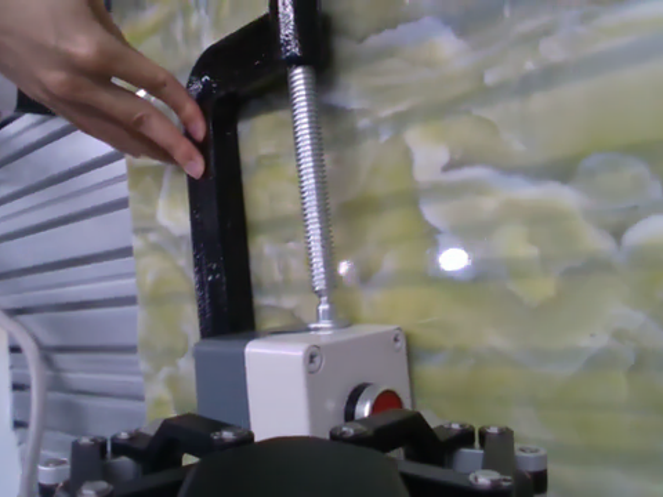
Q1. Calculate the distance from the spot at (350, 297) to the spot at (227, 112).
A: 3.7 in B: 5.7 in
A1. B

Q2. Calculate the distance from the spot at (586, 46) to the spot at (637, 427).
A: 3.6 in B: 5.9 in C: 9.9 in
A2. B

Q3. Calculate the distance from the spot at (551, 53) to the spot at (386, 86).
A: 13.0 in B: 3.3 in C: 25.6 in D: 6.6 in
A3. B

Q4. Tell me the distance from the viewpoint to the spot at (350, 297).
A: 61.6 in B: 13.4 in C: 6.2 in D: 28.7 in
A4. B

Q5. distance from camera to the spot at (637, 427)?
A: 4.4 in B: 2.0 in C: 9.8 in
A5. C

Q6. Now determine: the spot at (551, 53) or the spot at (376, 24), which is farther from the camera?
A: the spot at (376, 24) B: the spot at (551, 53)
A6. A

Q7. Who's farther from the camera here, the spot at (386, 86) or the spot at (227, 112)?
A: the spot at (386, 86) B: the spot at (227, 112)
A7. B

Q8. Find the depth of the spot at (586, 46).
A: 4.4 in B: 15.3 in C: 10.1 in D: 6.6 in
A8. C

